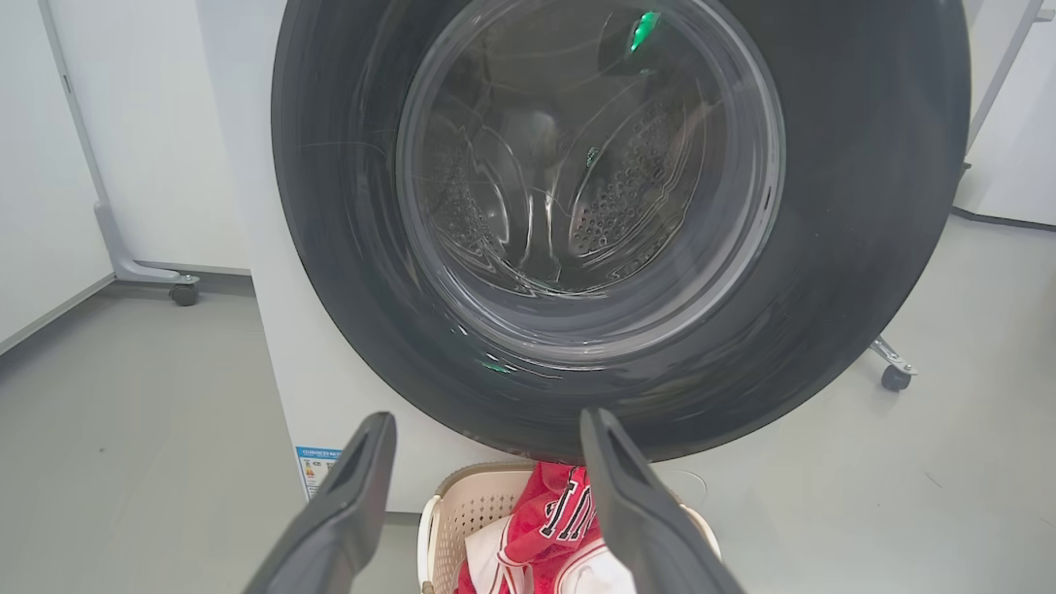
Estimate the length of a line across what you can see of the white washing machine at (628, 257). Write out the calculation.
Real size ≈ 52.3 cm
Edges: (250, 257), (928, 257)
Size in the image = 928 - 250 = 678 px
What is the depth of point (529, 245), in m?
0.49
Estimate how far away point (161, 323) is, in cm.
101.0
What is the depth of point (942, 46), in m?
0.25
